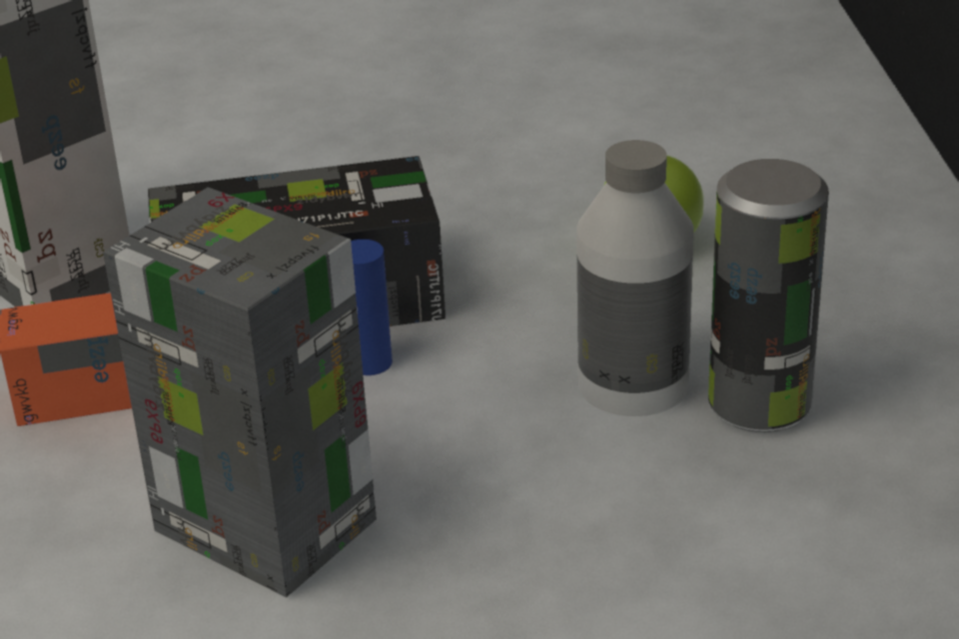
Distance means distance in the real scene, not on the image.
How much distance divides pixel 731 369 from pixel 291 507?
0.775 ft

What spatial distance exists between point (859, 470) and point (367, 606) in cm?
25.4

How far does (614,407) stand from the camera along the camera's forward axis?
927 mm

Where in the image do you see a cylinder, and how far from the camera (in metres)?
(372, 306), 0.942 metres

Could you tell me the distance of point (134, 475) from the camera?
0.903m

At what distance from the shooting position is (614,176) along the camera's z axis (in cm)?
86.9

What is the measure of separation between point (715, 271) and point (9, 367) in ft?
1.189

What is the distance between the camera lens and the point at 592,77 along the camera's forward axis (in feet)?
4.105

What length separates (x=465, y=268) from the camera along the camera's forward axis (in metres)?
1.052

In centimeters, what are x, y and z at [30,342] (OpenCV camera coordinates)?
(-23.0, 1.2, 91.7)

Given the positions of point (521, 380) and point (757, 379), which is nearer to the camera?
point (757, 379)

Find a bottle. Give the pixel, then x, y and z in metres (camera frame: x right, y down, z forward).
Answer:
(634, 287), at (0.076, -0.016, 0.883)

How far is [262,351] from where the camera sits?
2.463ft

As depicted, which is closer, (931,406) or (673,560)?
(673,560)

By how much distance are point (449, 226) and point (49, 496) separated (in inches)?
12.42

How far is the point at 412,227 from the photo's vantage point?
97.1 cm

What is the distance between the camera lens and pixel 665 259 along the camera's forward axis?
34.54 inches

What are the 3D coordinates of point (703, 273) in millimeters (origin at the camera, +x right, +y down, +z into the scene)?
(130, -27, 1038)

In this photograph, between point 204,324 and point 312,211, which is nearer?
point 204,324
